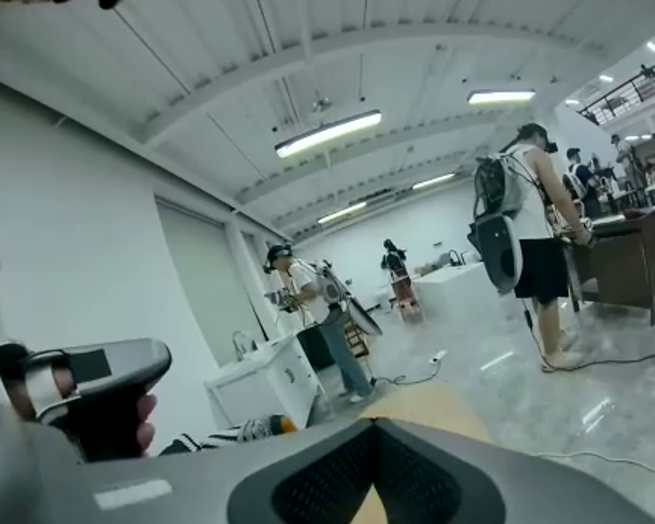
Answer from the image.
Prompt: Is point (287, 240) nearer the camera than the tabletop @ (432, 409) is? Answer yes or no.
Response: No

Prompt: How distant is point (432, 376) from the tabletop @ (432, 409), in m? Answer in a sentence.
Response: The distance of the tabletop @ (432, 409) from point (432, 376) is about 1.104m.

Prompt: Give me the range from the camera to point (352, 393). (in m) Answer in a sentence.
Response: From where the picture was taken, point (352, 393) is about 1.810m away.

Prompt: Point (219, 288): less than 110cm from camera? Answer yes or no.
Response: No

